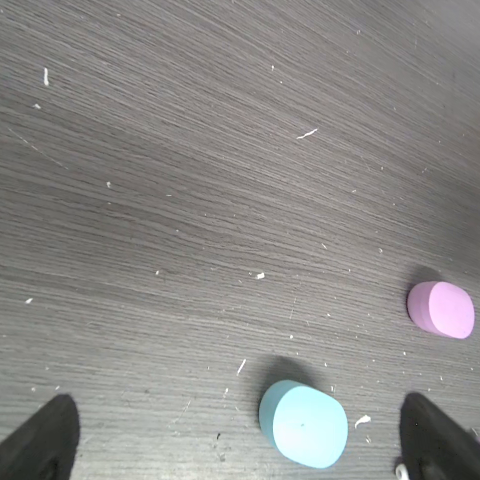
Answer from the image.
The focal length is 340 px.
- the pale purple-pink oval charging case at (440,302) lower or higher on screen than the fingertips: Higher
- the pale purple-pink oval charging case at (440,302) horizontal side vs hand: Right
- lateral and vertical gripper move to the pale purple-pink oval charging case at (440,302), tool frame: Right by 17.0 cm, down by 8.8 cm
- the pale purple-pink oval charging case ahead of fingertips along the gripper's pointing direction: 15.5 cm
